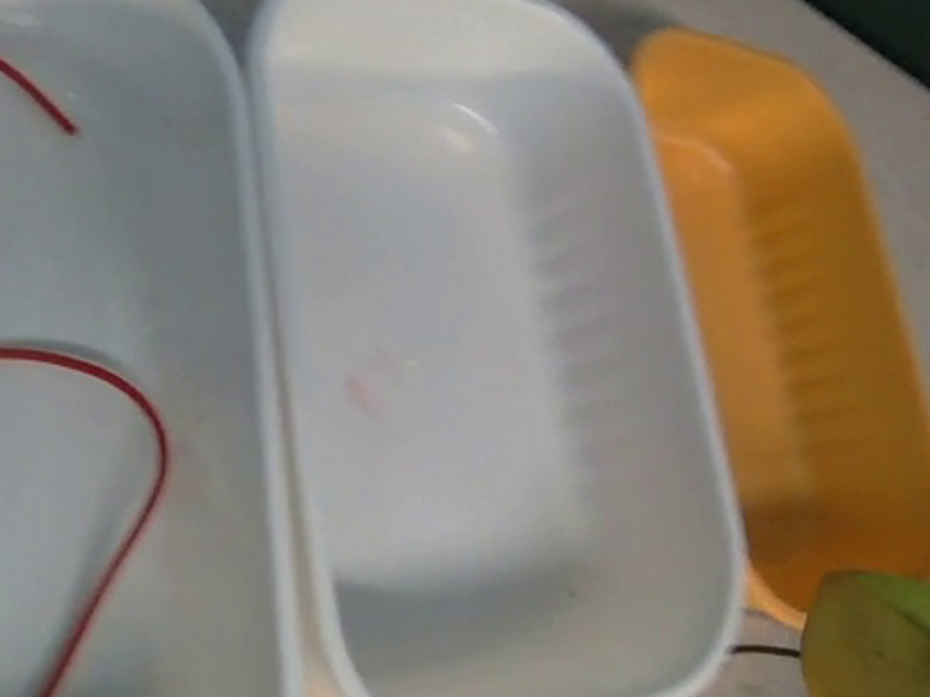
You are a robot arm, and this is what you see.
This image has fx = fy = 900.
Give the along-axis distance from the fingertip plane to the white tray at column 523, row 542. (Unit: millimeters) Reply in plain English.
Measured along the approach axis, the fingertips are short of the white tray at column 523, row 542 by 189 millimeters.
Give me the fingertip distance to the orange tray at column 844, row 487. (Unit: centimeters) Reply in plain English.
Measured from the fingertips, the orange tray at column 844, row 487 is 40.5 centimeters away.
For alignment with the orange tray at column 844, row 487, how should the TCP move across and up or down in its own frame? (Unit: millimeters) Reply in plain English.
The alignment correction needed for the orange tray at column 844, row 487 in the tool frame is 228 millimeters right and 200 millimeters down.
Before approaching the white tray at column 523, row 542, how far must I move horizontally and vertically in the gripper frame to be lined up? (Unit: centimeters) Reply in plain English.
To line the gripper up with the white tray at column 523, row 542 in its own frame, it should move 6.1 centimeters right and 16.4 centimeters down.
